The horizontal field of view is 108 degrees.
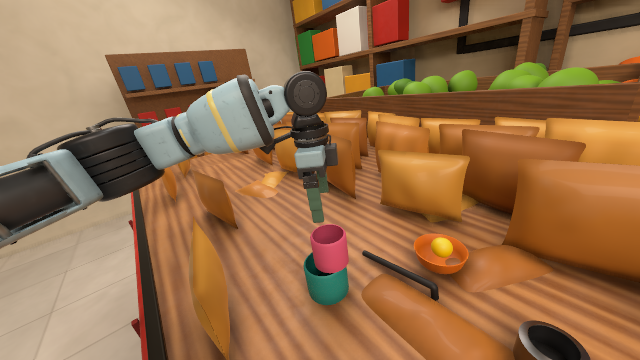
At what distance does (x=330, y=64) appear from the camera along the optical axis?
3798 mm

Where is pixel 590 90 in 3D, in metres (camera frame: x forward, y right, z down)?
(0.903, 1.046, -0.346)

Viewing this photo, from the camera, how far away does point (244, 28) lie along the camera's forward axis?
11.935 feet

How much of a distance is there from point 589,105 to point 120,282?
125.15 inches

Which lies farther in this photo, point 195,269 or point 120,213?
point 120,213

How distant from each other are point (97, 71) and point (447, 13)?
13.099ft

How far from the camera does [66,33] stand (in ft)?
8.351

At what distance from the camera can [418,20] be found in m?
2.670

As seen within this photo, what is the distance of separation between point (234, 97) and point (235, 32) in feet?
13.293

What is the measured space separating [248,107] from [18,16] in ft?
12.592

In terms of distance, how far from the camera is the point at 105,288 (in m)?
1.946

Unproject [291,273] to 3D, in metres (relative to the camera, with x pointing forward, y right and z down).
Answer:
(0.635, -0.077, 0.254)

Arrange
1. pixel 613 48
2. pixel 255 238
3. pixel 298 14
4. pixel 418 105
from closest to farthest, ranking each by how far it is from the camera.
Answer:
pixel 255 238 → pixel 418 105 → pixel 613 48 → pixel 298 14

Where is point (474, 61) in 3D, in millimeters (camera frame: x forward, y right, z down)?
(2399, 1586, -1217)

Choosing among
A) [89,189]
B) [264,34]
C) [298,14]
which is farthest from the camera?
[264,34]

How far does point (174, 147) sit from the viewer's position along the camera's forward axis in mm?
356

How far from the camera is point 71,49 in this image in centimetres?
259.3

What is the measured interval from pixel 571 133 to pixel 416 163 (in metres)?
0.465

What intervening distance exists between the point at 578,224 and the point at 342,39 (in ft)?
10.738

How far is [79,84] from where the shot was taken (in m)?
2.690

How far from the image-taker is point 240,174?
4.782 ft

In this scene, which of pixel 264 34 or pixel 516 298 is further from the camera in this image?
pixel 264 34
